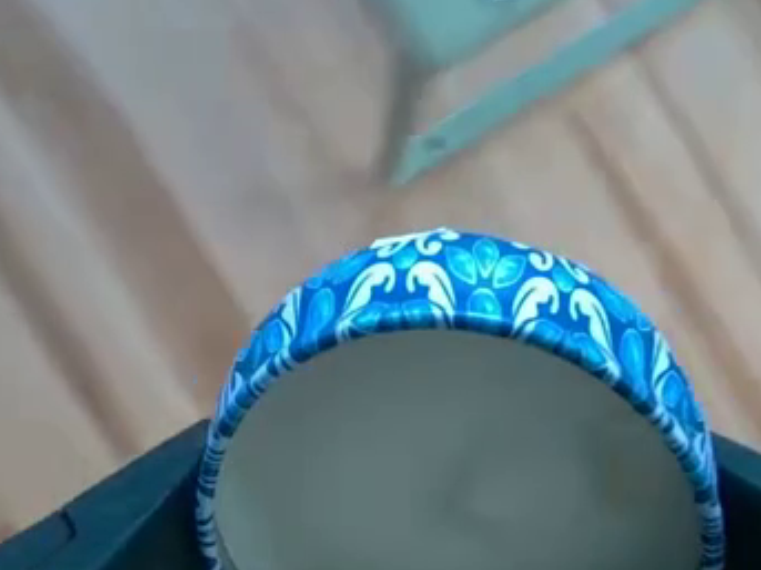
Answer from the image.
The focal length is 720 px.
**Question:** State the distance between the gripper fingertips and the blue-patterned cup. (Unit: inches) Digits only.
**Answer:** 0.7

